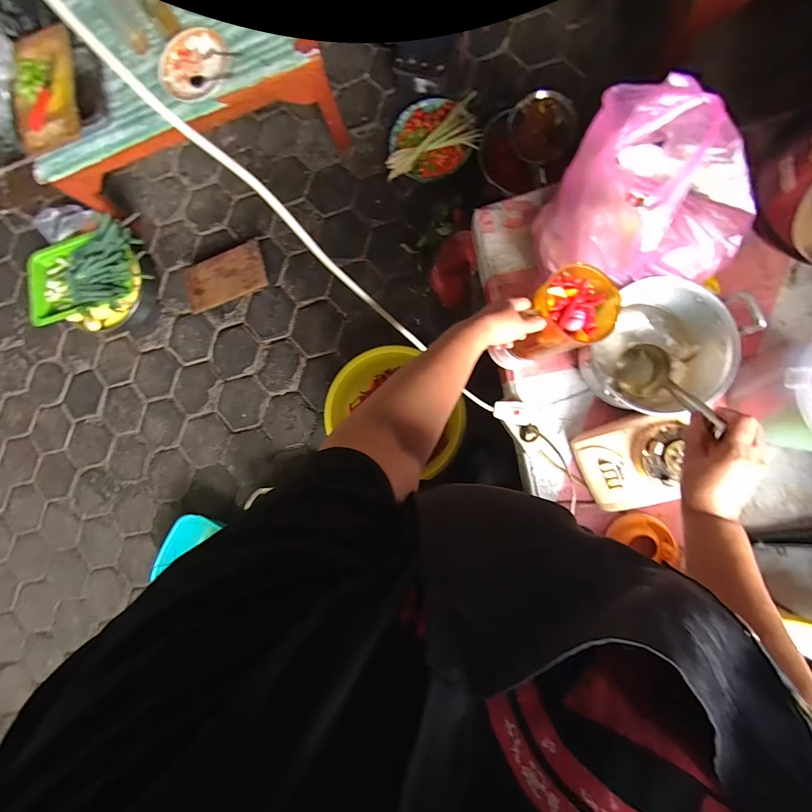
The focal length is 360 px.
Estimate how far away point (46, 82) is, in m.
1.026
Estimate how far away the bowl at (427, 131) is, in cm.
121.1
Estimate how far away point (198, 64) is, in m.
1.028
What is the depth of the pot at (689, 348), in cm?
61.7
